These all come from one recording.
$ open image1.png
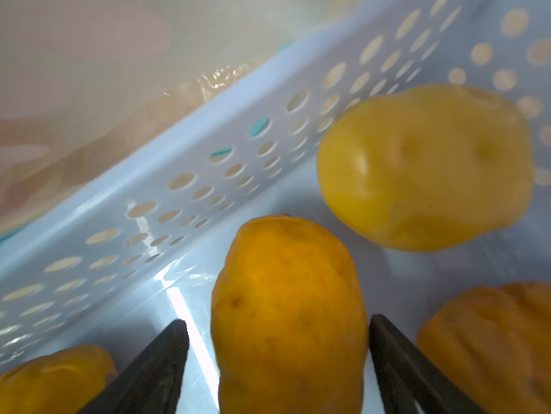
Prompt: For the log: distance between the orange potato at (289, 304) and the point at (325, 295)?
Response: About 0.5 inches.

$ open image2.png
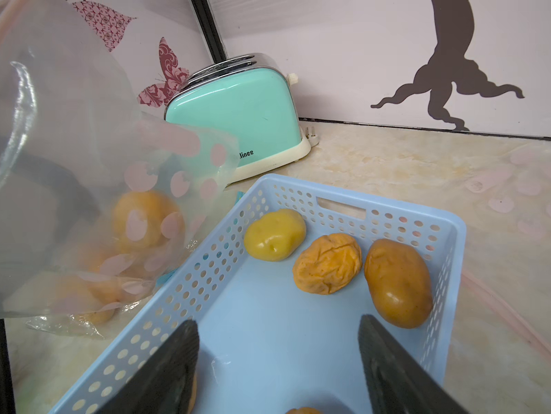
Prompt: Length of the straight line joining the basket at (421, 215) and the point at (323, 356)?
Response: About 6.7 inches.

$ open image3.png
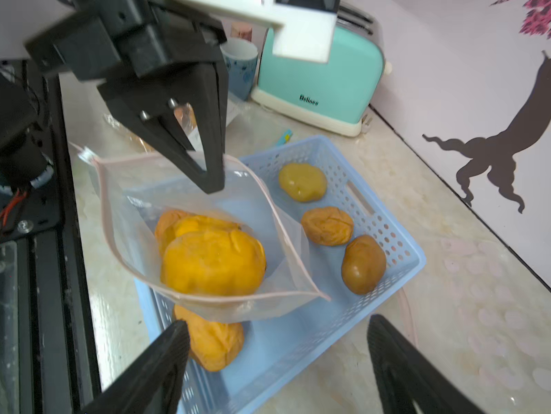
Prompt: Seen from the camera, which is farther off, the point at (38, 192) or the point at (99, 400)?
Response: The point at (38, 192).

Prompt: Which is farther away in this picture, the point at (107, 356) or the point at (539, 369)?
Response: The point at (539, 369).

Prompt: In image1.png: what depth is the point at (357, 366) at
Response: About 3.1 inches.

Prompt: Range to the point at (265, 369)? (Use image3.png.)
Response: About 11.4 inches.

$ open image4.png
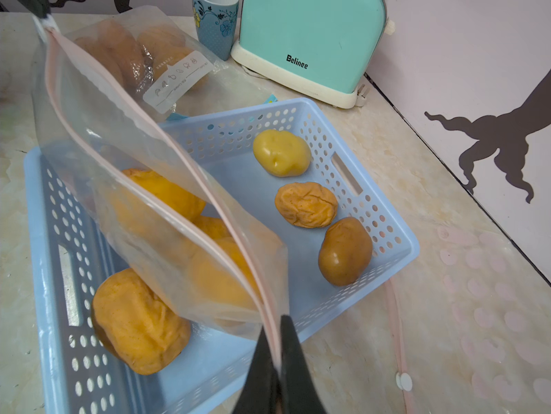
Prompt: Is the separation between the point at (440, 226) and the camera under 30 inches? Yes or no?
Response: Yes.

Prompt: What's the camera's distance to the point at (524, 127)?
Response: About 15.9 inches.

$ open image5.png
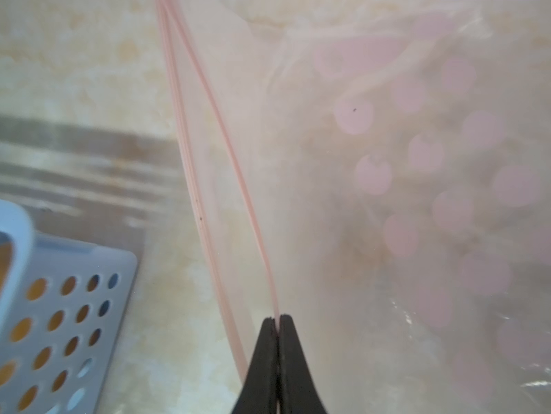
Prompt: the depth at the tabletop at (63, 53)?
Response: About 8.4 inches.

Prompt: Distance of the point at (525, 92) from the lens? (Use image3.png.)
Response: About 16.7 inches.

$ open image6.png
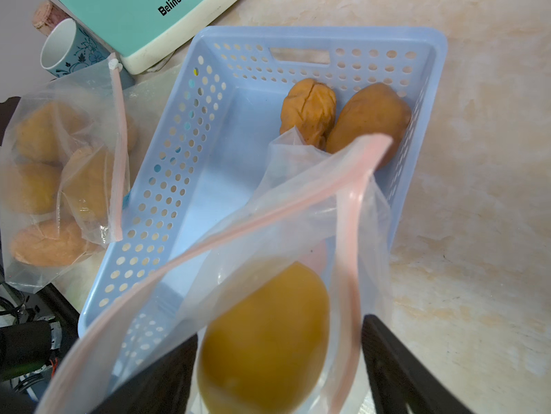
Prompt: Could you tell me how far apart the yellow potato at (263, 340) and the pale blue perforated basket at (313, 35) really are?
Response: About 9.1 inches.

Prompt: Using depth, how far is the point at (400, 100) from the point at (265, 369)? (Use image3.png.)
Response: About 25.8 inches.

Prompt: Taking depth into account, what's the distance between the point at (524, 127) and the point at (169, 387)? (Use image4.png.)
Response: About 25.4 inches.

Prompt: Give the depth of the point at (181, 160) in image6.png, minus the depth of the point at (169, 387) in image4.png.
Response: 2.4 inches.

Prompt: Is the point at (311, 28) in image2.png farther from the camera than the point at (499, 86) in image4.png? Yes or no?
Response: Yes.

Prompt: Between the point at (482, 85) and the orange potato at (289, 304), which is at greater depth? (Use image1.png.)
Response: The point at (482, 85).

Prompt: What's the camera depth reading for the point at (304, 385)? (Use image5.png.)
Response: About 2.5 inches.

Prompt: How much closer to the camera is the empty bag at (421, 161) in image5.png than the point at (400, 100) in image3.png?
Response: 17.6 inches.

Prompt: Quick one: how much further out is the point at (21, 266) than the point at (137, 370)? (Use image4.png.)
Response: About 1.9 inches.

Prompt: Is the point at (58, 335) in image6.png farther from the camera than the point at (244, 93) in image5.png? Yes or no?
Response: Yes.

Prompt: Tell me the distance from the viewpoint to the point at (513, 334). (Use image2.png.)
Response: About 8.6 inches.

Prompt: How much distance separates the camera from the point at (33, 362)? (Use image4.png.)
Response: About 8.5 inches.

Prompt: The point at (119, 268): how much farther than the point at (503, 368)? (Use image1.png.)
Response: About 1.2 inches.

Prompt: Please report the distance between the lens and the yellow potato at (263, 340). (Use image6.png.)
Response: About 3.7 inches.

